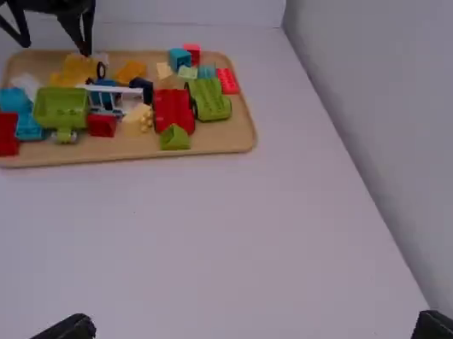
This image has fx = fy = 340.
Suppose someone exchanges the positions of the green block @ x=175, y=138 and the red block @ x=0, y=140; where would the red block @ x=0, y=140 sit relative to the green block @ x=175, y=138 in the photo, left or right? Return JSON.

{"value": "right"}

As a diptych made by cutting this image in two, which panel omits the yellow car @ x=79, y=68, right or left? Return JSON.

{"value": "right"}

A curtain is raised over the photo from its bottom edge. Which of the green block @ x=175, y=138 or the yellow car @ x=79, y=68 gets covered first? Return JSON.

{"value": "the green block"}

A gripper sweeps horizontally across the image from the left edge to the right edge. Which does it pass first, the yellow car @ x=79, y=68 or the green block @ x=175, y=138? Return JSON.

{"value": "the yellow car"}

